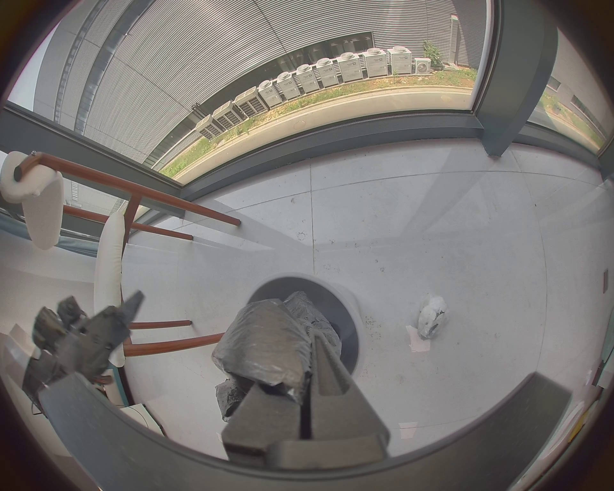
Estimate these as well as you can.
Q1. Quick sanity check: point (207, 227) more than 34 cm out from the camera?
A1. yes

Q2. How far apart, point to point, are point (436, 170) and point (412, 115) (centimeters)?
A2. That's roughly 20.7 cm.

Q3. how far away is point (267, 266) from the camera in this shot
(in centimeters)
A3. Roughly 55.8 cm from the viewpoint.

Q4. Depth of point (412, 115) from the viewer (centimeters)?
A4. That's 40.5 cm.

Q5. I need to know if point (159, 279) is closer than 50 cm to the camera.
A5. no

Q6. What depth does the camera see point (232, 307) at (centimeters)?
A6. I'd say 58.6 cm.

